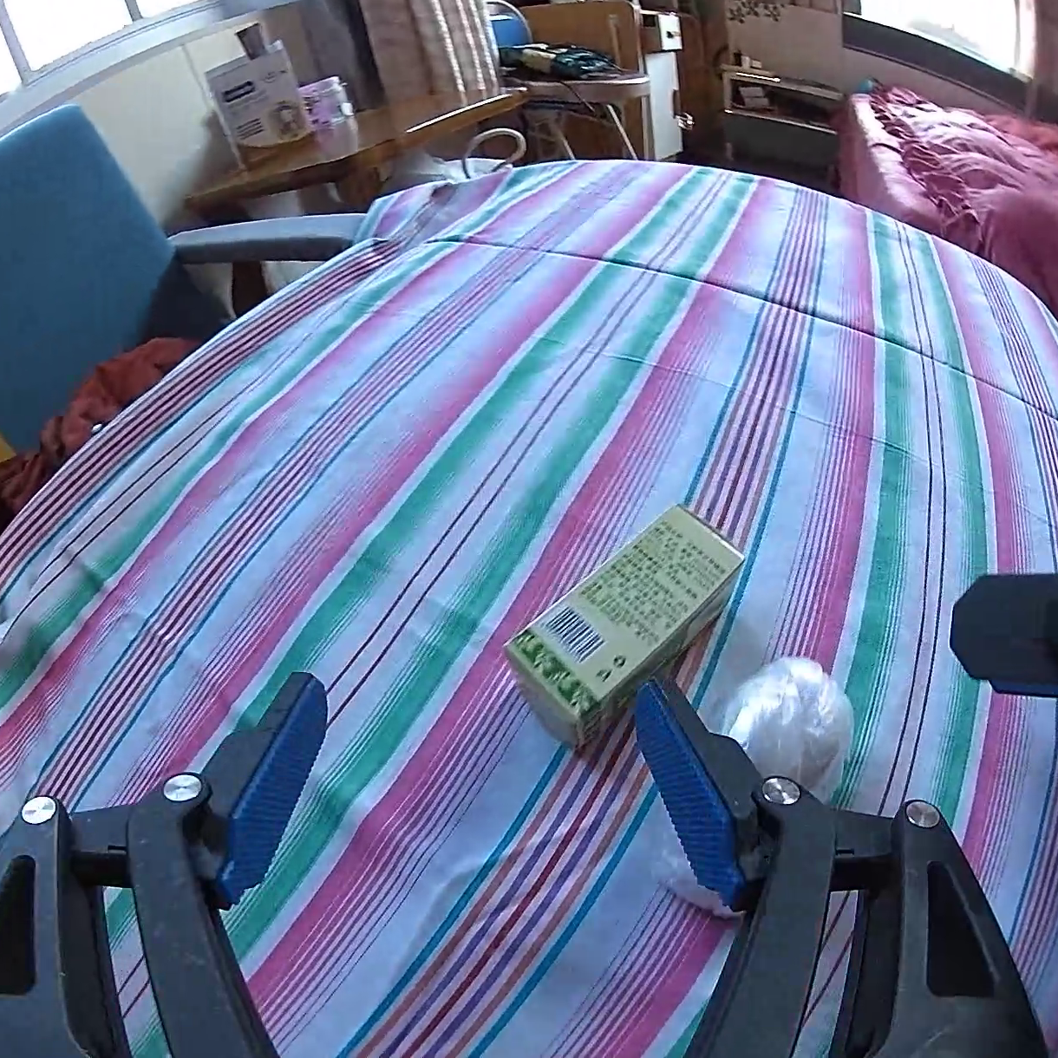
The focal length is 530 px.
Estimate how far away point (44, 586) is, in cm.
21.0
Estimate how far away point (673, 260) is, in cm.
30.1
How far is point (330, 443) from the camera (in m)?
0.25
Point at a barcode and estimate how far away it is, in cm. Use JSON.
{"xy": [567, 625], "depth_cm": 14.3}
